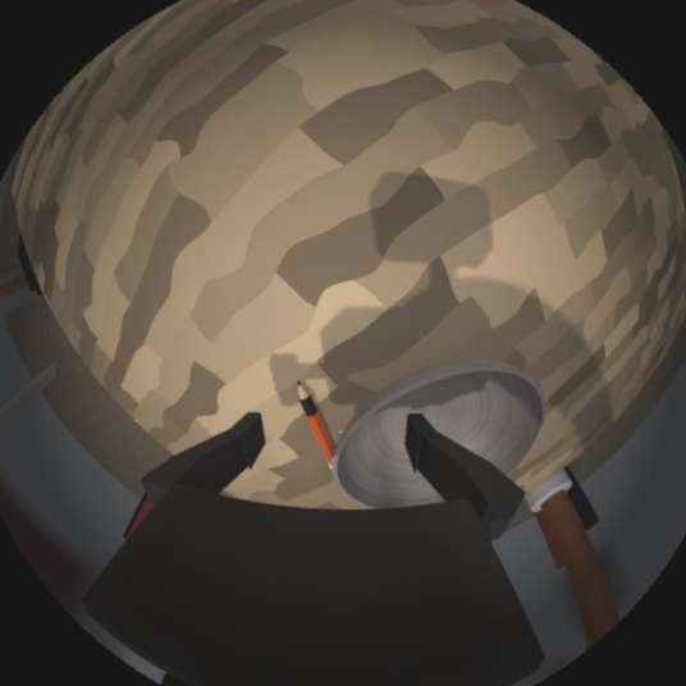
Work out how far the surface at (444, 320) is from the camera's viewpoint. [cm]

13.4 centimetres

Work out how far the bowl at (454, 410) is from the camera's viewpoint. [cm]

15.9 centimetres

Work out how far the pencil at (315, 422) is from the camera's viewpoint. [cm]

15.9 centimetres

